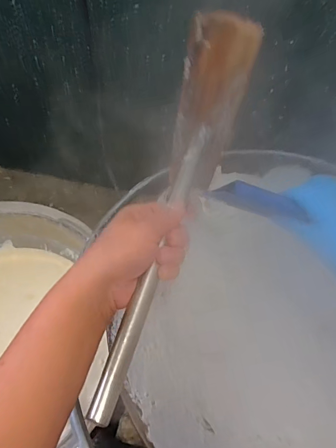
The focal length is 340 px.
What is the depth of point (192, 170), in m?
0.25
